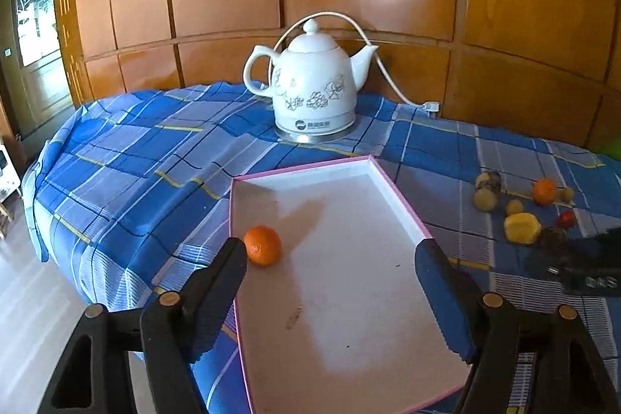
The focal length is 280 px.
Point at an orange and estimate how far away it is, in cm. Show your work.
Position in the image: (261, 242)
Edges: (257, 225), (268, 265)
Size in the image = sqrt((268 - 257)^2 + (265 - 225)^2) = 41 px
Real size: about 4.0 cm
Distance from the camera = focal length * real size / size in the image = 280 * 4.0 / 41 = 27.3 cm
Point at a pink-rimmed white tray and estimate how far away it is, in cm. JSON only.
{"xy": [343, 350], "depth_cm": 19.5}
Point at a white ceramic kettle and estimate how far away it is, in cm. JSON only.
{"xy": [315, 80], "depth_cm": 42.8}
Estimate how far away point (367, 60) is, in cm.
46.0
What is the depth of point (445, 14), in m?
0.47
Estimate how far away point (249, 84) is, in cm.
48.7
